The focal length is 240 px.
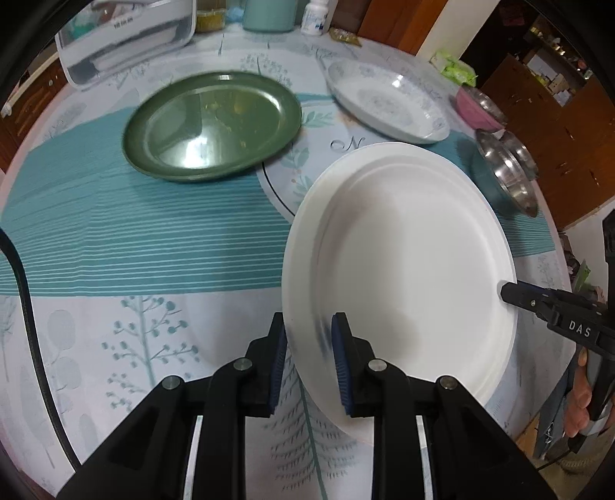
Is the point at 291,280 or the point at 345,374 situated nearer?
the point at 345,374

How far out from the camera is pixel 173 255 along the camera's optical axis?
0.148 metres

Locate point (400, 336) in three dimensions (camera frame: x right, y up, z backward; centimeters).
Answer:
(6.2, -5.0, -14.1)

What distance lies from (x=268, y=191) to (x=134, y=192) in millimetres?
118

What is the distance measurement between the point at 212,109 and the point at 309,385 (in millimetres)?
255

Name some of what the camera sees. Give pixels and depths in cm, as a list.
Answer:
- tablecloth (115, 239): 14.0 cm
- green plate (211, 125): 18.9 cm
- patterned plate (386, 100): 26.4 cm
- white plate (399, 269): 15.1 cm

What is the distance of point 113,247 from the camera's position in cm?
13.8

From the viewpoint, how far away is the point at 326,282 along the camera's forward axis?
128mm

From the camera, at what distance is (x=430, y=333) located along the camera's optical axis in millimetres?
145

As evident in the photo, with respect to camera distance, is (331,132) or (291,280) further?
(331,132)

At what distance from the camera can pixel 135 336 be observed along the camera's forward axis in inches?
4.87

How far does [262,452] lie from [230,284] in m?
0.119

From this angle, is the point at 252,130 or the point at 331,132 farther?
the point at 331,132

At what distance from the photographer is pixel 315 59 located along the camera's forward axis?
11.12 inches

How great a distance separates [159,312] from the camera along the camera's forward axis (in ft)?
0.438

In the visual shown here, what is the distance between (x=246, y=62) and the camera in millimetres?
246

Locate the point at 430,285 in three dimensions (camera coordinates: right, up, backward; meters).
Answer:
(0.091, -0.018, -0.155)

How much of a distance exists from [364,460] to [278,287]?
0.149 metres
